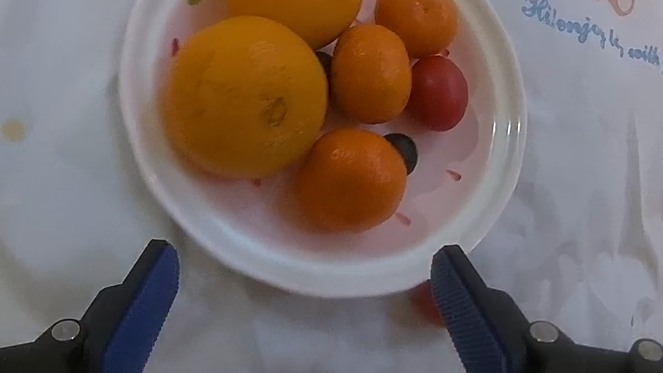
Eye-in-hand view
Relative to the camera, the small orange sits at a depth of 6.1 in.
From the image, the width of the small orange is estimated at 1.8 in.
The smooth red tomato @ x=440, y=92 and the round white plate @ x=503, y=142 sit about 1.7 in from each other.
